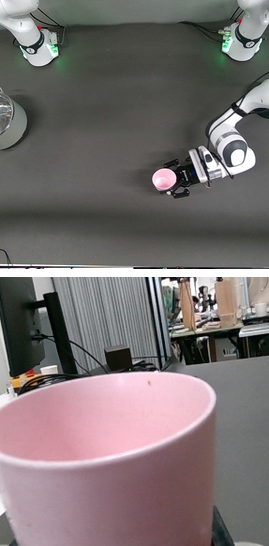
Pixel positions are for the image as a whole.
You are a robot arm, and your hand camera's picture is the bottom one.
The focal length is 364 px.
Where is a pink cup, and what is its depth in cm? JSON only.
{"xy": [108, 482], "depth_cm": 7.7}
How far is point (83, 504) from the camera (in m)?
0.079
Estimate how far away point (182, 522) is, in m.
0.090
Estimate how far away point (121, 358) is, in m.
1.297
